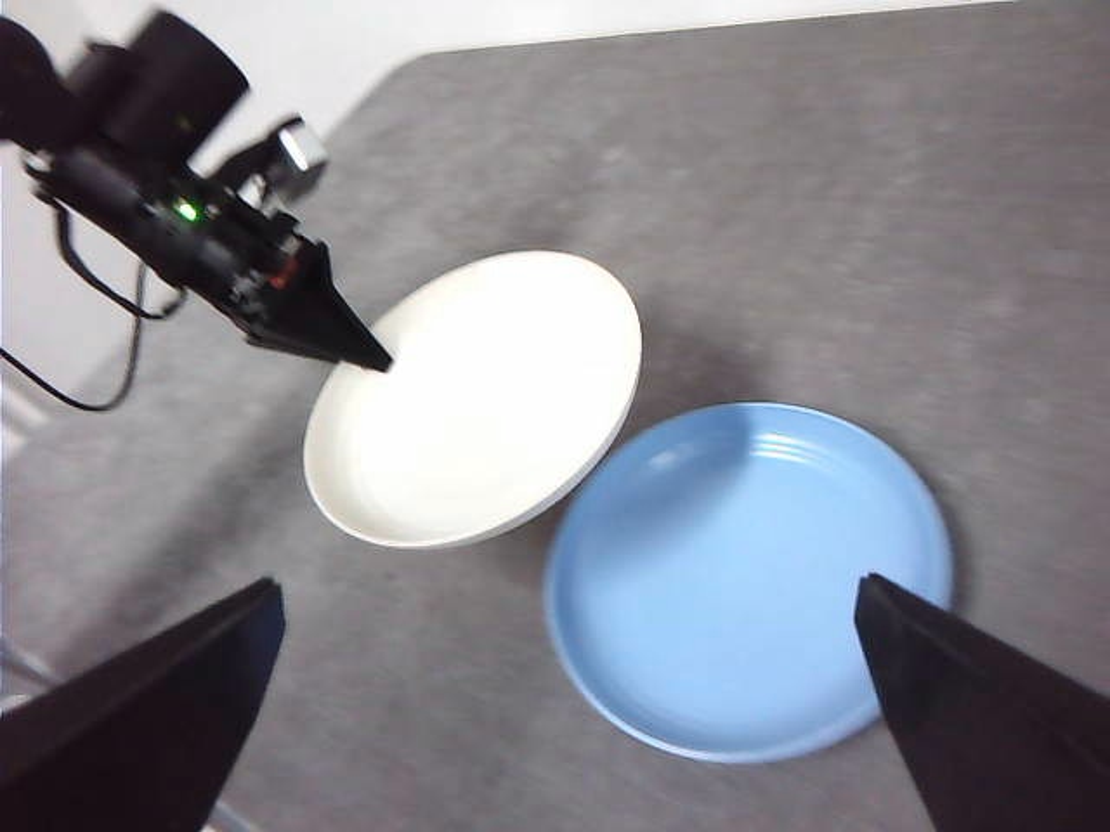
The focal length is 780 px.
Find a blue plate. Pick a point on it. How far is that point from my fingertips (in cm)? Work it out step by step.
Where the fingertips would meet: pixel (575, 601), depth ~ 12.3 cm
Blue plate: pixel (715, 550), depth ~ 42.6 cm
Ahead = object depth - fingertip depth = 42.6 - 12.3 = 30.3 cm
Right of the fingertips ~ 7.9 cm
Down from the fingertips ~ 4.5 cm
Distance = sqrt(ahead**2 + right**2 + down**2) = sqrt(30.3**2 + 7.9**2 + 4.5**2) = 31.6 cm
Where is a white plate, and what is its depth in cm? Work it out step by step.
Position in the image: (503, 399)
Edge pixels: (348, 531), (606, 273)
Size in pixels = sqrt((606 - 348)**2 + (531 - 273)**2) = 365 px
Real size ~ 19.6 cm
Depth = focal length * real size / size in pixels = 780 * 19.6 / 365 = 41.9 cm
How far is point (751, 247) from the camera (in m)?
0.569
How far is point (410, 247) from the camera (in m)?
0.726
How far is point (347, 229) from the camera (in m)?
0.784
